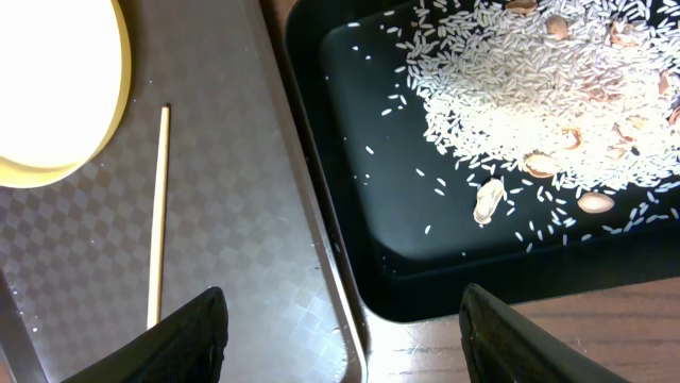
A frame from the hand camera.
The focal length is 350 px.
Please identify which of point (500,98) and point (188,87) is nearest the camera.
Point (500,98)
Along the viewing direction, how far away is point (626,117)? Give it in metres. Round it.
0.19 metres
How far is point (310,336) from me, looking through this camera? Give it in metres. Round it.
0.25 metres
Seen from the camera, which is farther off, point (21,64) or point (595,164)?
Point (21,64)
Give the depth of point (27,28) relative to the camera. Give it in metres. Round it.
0.25 metres
